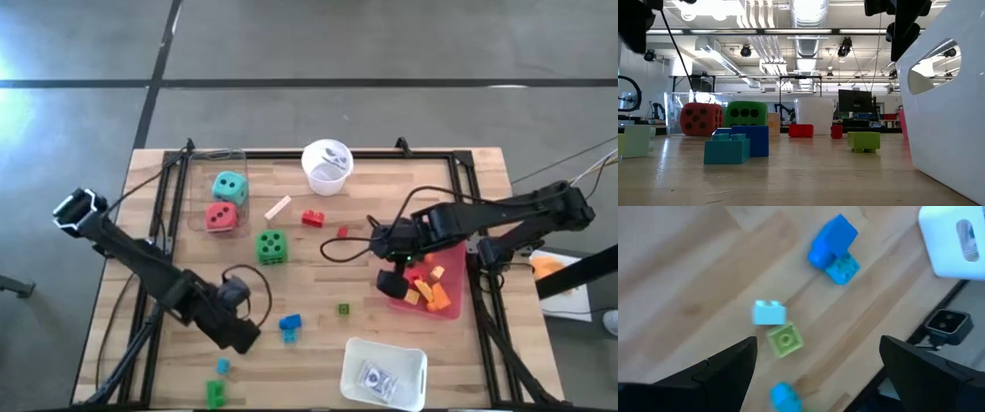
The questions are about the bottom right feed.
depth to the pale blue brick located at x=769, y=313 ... 19.7 centimetres.
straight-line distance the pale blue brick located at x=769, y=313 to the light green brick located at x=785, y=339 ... 3.9 centimetres.
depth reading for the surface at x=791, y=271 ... 23.0 centimetres.
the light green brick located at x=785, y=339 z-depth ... 21.7 centimetres.
